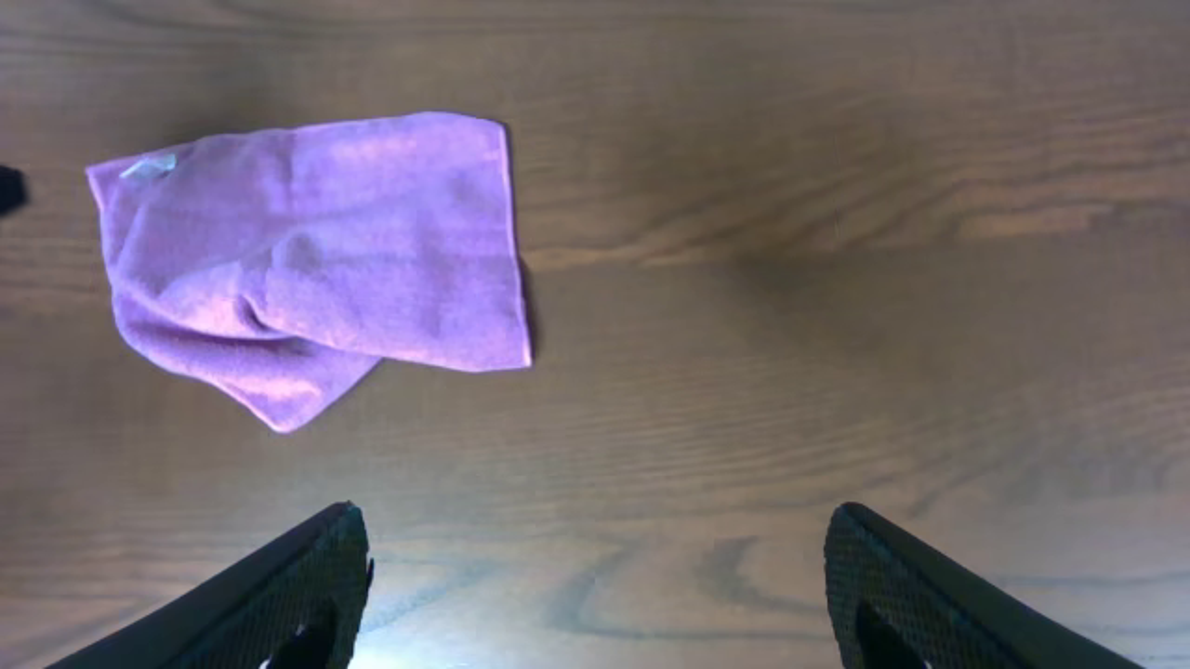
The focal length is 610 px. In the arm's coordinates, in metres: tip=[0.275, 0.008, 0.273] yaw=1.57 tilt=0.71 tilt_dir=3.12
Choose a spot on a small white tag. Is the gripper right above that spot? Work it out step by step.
Small white tag: at (155, 166)
Where the gripper would land: (581, 518)
Offset right in the image: about -0.290 m
Offset up in the image: about 0.223 m
Image right, in the arm's axes = (cos(yaw), sin(yaw)) = (cos(1.57), sin(1.57)) = (0.001, 1.000)
Image up, in the arm's axes = (-sin(yaw), cos(yaw)) = (-1.000, 0.001)
Move = offset right * image right + offset up * image up = -0.290 * (0.001, 1.000) + 0.223 * (-1.000, 0.001) = (-0.223, -0.290) m
New position = tip + move = (0.275, 0.008) + (-0.223, -0.290) = (0.052, -0.282) m
Distance to move = sqrt((-0.223)^2 + (-0.290)^2) = 0.366 m
Lined up (within 0.02 m)? 0.366 >= 0.02, so no
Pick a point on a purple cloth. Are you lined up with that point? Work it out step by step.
Purple cloth: at (311, 249)
Where the gripper would land: (581, 518)
Offset right in the image: about -0.166 m
Offset up in the image: about 0.155 m
Image right, in the arm's axes = (cos(yaw), sin(yaw)) = (cos(1.57), sin(1.57)) = (0.001, 1.000)
Image up, in the arm's axes = (-sin(yaw), cos(yaw)) = (-1.000, 0.001)
Move = offset right * image right + offset up * image up = -0.166 * (0.001, 1.000) + 0.155 * (-1.000, 0.001) = (-0.155, -0.166) m
New position = tip + move = (0.275, 0.008) + (-0.155, -0.166) = (0.120, -0.158) m
Distance to move = sqrt((-0.155)^2 + (-0.166)^2) = 0.227 m
Lined up (within 0.02 m)? 0.227 >= 0.02, so no
